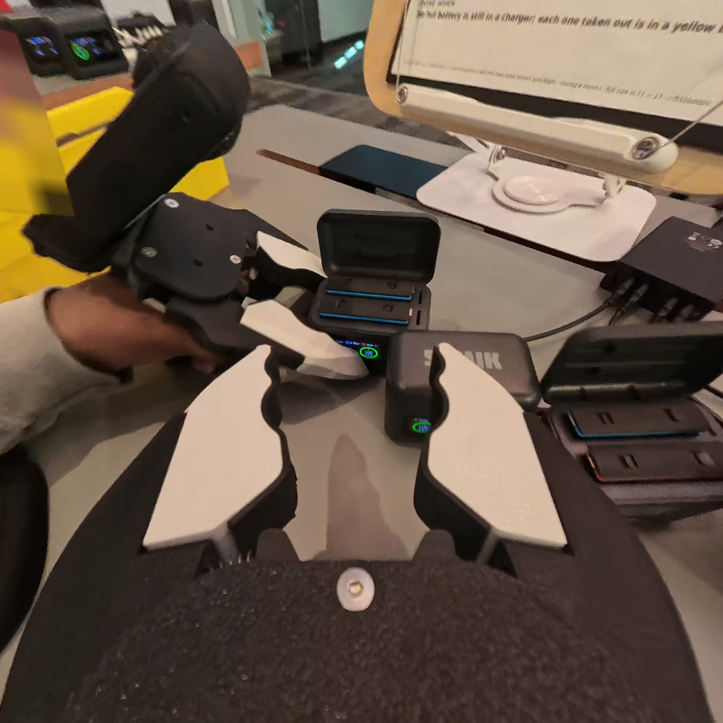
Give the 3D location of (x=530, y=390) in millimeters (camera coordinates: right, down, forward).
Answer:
(80, 14, 151)

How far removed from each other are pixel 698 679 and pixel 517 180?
1.440 ft

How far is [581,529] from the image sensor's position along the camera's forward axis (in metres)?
0.06

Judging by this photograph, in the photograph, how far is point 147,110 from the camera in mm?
103

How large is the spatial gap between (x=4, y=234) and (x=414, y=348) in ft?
1.05

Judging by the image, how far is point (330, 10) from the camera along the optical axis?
379.8cm

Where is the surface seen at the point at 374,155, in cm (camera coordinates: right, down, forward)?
(1.8, -29.9, 46.6)

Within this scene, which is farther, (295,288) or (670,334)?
(295,288)

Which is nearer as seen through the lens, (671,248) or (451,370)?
(451,370)

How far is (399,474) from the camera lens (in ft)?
0.62

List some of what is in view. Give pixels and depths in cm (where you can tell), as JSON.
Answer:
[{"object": "closed charger", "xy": [498, 370]}, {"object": "dark phone", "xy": [382, 169], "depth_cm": 43.5}, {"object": "framed sheet", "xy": [550, 51], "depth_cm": 22.2}, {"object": "yellow bin", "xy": [101, 112], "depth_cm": 34.8}]

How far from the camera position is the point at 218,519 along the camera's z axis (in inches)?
2.43

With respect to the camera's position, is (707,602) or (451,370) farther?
(707,602)

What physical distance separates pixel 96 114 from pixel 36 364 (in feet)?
1.12

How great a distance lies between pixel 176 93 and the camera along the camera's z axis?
0.10 meters

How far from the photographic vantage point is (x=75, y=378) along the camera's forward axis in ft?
0.59

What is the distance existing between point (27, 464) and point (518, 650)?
0.27 metres

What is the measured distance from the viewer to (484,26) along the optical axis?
243 mm
